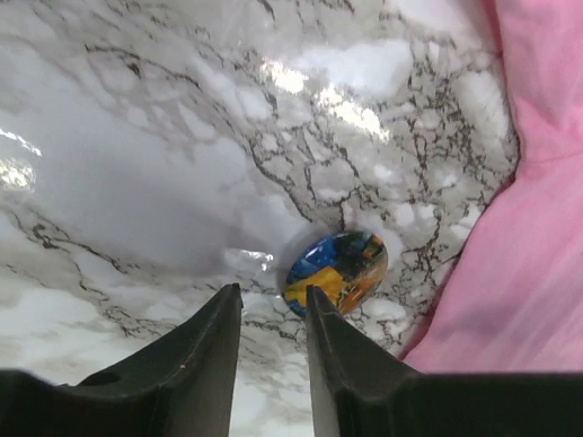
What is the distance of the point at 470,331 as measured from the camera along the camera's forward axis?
0.718 ft

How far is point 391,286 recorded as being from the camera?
19.0 centimetres

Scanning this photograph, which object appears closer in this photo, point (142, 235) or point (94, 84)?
point (94, 84)

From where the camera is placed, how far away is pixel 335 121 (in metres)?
0.149

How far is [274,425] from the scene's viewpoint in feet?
0.666

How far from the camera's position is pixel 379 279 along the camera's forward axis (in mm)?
179

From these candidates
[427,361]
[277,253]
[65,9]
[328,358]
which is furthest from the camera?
[427,361]

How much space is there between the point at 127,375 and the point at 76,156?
0.254 feet

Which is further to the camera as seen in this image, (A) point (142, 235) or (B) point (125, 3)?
(A) point (142, 235)

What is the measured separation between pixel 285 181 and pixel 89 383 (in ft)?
0.313

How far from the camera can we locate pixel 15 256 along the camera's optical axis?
5.20 inches

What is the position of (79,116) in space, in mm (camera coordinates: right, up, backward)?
(-59, 28, -123)

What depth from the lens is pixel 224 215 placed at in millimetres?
150

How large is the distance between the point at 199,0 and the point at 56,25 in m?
0.037

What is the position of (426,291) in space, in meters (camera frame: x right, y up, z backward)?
(0.061, -0.033, -0.199)

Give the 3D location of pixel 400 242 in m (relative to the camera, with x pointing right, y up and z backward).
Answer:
(0.045, -0.010, -0.181)

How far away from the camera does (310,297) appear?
128mm

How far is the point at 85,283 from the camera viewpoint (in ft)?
0.470

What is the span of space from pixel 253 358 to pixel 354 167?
0.289ft

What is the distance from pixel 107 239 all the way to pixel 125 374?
76 mm

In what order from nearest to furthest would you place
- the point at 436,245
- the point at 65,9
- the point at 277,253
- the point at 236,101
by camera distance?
1. the point at 65,9
2. the point at 236,101
3. the point at 277,253
4. the point at 436,245

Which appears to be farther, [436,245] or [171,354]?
[436,245]

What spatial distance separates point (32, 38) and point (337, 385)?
110 millimetres
